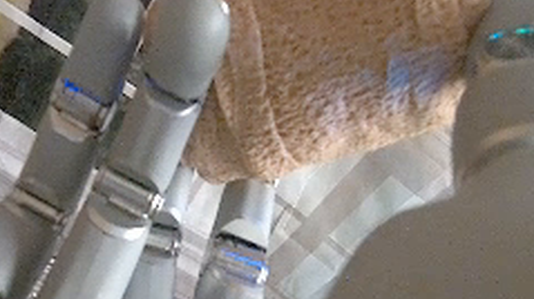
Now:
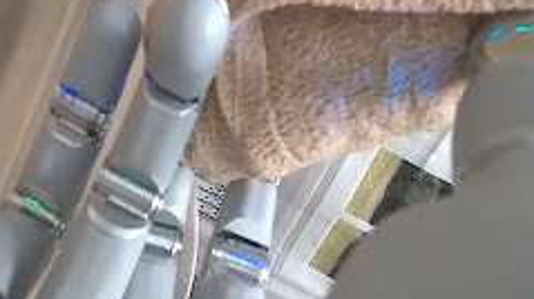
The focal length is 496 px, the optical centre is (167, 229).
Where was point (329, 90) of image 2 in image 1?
moved
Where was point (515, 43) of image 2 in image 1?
moved
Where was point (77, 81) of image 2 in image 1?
moved
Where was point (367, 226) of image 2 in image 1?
[27, 20]
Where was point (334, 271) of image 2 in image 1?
out of view
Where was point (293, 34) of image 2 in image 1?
moved
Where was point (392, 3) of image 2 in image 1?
moved
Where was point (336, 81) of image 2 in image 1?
moved
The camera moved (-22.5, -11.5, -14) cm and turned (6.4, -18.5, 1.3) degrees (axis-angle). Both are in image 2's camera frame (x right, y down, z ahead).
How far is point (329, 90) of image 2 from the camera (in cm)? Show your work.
Match in image 1: it moved, so can't triangulate
Depth by eye ~ 11.3 cm
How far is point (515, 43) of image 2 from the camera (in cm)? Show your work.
Match in image 1: it moved, so can't triangulate
Depth by eye ~ 8.8 cm
